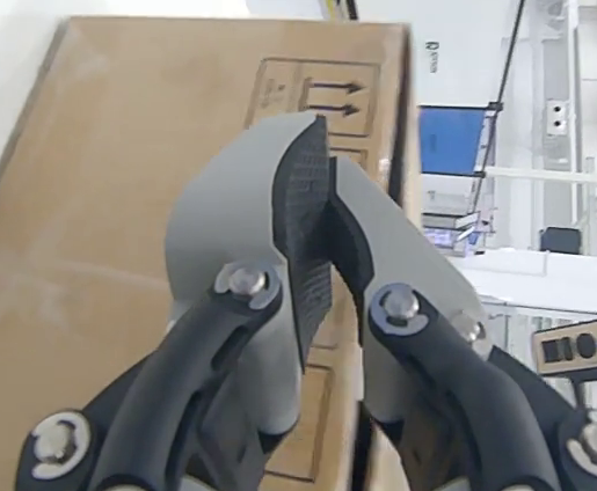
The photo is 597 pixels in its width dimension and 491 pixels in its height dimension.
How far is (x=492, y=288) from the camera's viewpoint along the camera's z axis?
24.534 feet

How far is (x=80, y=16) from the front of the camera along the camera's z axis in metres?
0.261

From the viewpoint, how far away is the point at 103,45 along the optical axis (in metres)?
0.225

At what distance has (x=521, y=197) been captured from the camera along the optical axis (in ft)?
28.171

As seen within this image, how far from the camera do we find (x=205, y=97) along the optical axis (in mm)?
207

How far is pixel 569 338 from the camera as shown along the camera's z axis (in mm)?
420

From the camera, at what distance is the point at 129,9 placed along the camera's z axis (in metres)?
0.300

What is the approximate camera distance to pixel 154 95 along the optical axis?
0.211m

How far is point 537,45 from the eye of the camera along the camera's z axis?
28.270 feet
